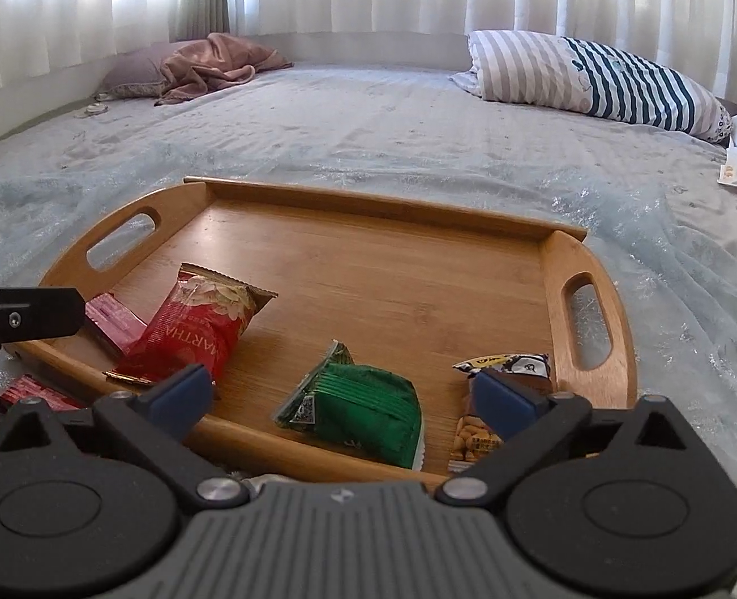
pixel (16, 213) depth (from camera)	37 centimetres
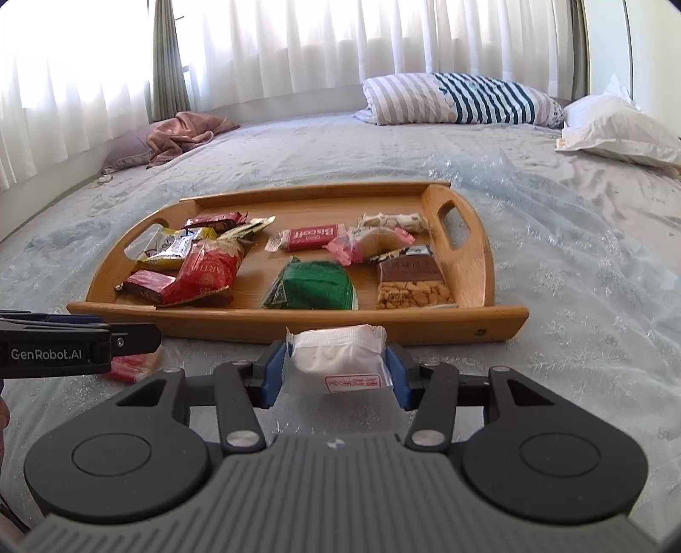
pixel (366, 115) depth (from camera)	114 centimetres
